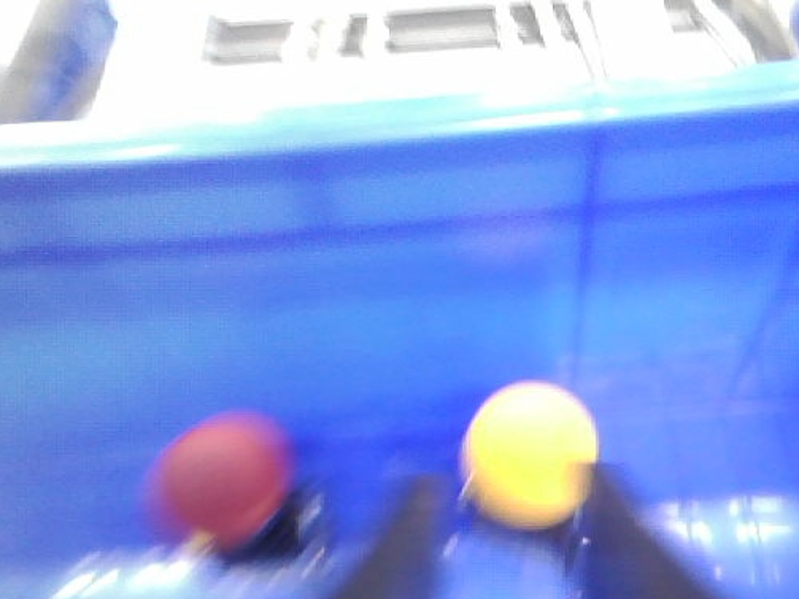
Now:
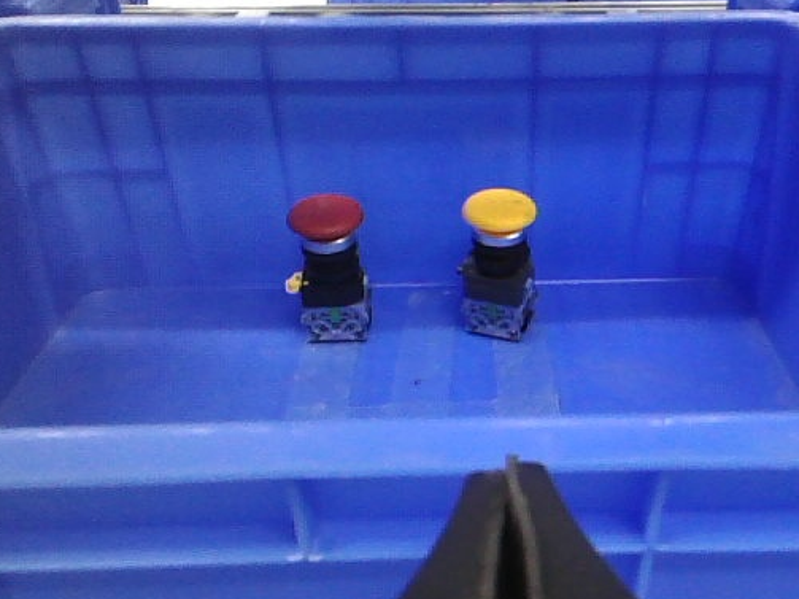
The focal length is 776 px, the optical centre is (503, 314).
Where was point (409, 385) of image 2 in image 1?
out of view
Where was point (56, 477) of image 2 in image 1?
out of view
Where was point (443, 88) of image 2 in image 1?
[416, 231]
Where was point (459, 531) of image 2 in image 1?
on the gripper
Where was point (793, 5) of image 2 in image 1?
out of view
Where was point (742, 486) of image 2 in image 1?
out of view
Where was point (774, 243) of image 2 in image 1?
out of view
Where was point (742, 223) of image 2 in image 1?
out of view
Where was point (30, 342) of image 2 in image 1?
out of view
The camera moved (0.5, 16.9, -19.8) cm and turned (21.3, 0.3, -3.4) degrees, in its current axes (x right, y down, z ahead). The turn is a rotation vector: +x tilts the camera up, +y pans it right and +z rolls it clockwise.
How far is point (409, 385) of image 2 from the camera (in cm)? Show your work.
Match in image 1: out of view, so can't triangulate
Depth ≈ 39.2 cm
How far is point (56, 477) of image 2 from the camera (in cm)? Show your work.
Match in image 1: out of view, so can't triangulate
Depth ≈ 13.6 cm
